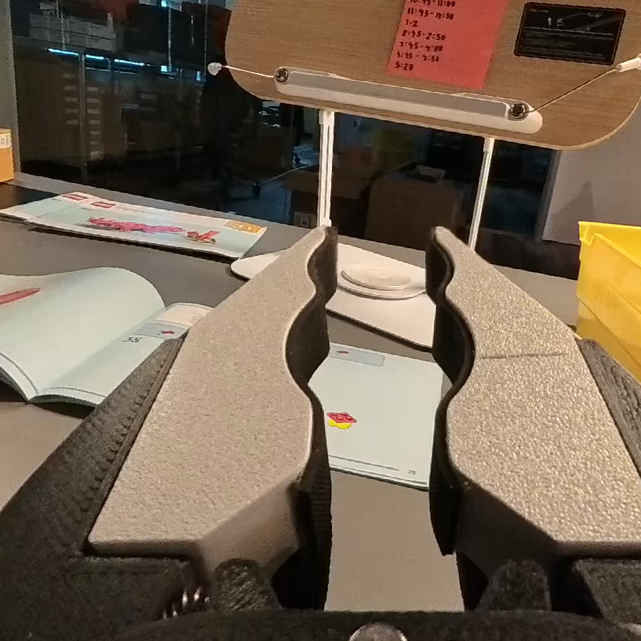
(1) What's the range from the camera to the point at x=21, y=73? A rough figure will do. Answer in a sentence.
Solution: The camera is separated from the point at x=21, y=73 by 350 cm.
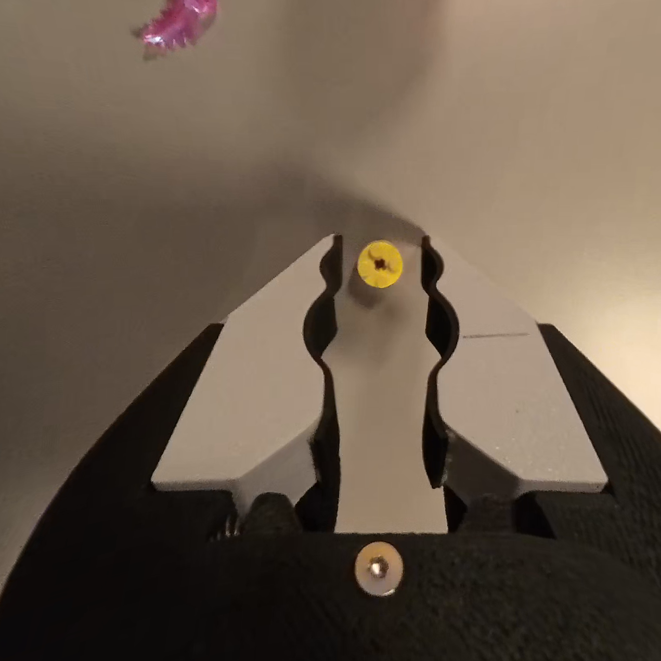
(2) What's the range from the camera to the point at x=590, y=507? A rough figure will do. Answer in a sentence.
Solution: The camera is separated from the point at x=590, y=507 by 6 cm.
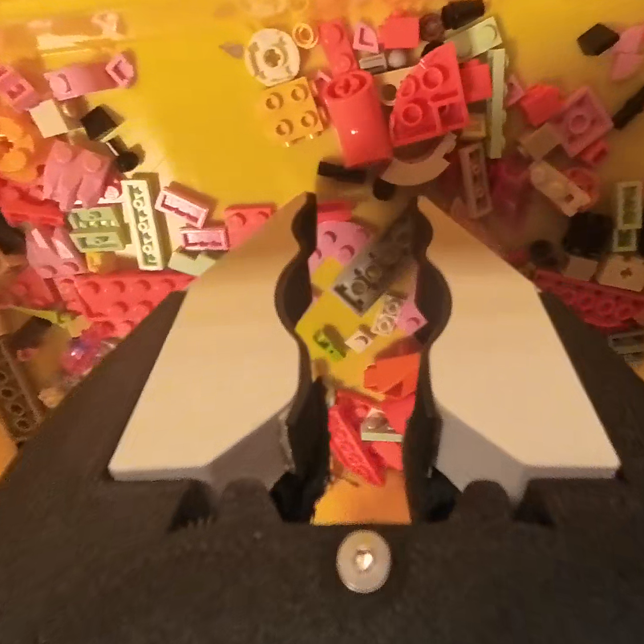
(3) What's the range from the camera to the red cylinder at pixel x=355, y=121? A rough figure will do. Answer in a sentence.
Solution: The camera is separated from the red cylinder at pixel x=355, y=121 by 12 cm.
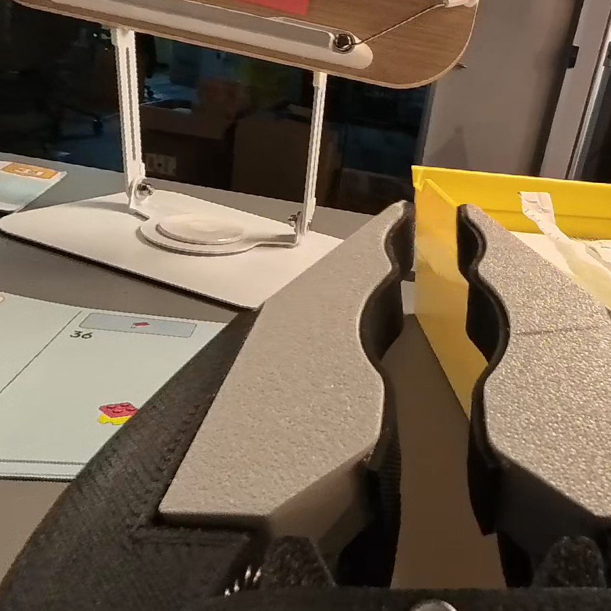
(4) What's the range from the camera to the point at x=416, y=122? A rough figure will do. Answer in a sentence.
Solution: The camera is separated from the point at x=416, y=122 by 401 cm.
